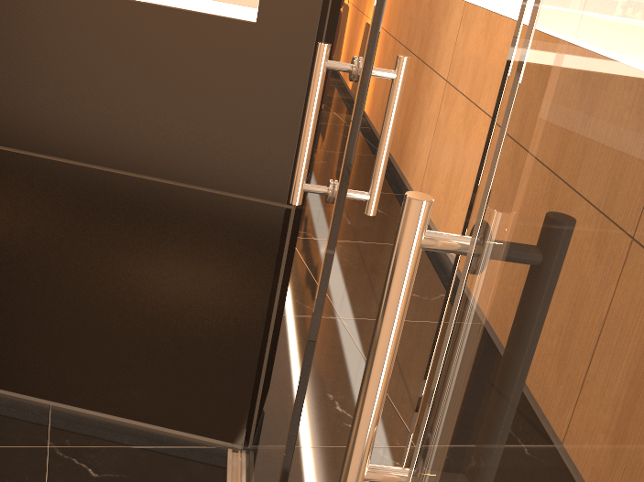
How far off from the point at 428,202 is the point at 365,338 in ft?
10.4

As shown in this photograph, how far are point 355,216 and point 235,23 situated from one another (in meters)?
3.18

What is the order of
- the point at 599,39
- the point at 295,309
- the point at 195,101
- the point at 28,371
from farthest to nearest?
the point at 28,371
the point at 195,101
the point at 295,309
the point at 599,39

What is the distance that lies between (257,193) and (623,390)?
2086 mm

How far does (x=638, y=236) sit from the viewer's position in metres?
0.41

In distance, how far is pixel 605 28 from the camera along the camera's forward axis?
0.47 meters

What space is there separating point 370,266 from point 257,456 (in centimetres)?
247

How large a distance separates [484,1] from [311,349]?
3.70m

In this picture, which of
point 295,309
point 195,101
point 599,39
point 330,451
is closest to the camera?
point 599,39

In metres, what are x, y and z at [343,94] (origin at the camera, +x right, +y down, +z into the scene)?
(0.04, -0.29, 1.61)

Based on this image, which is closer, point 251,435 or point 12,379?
point 251,435

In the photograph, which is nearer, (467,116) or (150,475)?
(150,475)

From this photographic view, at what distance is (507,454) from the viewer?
0.53m

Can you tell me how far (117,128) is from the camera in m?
2.42

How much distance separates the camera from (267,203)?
2.46 m

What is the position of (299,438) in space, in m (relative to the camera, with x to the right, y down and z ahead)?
(-0.08, 0.72, 2.97)

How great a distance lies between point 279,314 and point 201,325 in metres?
0.52

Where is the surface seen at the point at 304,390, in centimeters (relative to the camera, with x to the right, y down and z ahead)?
(-4, 31, 169)

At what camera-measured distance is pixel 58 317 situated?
8.75 ft

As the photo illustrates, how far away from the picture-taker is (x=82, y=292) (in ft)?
8.62

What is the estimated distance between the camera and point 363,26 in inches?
58.8

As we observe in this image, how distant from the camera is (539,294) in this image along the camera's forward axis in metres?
0.51

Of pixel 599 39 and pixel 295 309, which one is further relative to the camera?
pixel 295 309
